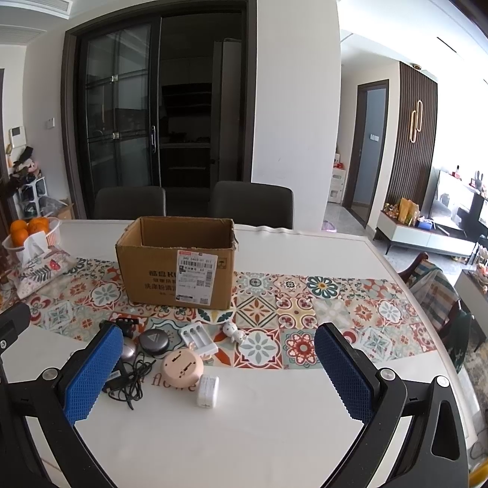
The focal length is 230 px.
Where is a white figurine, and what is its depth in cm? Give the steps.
Position in the image: (230, 329)
Opposite edges: (223, 324), (243, 341)
Span in the image = sqrt((243 - 223)^2 + (341 - 324)^2) = 26 px
Physical span: about 5.0 cm
Distance from the camera = focal length * physical span / span in the image = 230 * 5.0 / 26 = 44.2 cm
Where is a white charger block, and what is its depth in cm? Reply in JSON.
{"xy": [210, 383], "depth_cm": 31.1}
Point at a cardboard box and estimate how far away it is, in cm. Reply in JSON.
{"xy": [174, 261], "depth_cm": 44.1}
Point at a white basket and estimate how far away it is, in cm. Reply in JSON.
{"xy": [53, 238], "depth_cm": 69.3}
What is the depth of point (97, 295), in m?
0.527
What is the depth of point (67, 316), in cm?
45.6
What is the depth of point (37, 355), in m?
0.350
